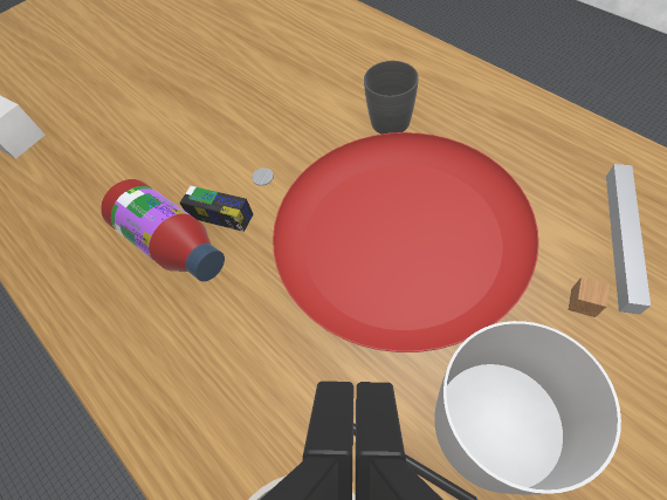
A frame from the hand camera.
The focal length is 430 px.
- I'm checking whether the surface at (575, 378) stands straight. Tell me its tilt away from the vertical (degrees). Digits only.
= 2
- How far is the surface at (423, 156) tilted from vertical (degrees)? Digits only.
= 63
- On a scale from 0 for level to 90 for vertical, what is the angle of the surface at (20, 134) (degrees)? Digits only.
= 90
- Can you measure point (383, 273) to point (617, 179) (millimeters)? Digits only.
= 225
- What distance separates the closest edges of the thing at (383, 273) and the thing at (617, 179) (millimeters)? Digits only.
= 67
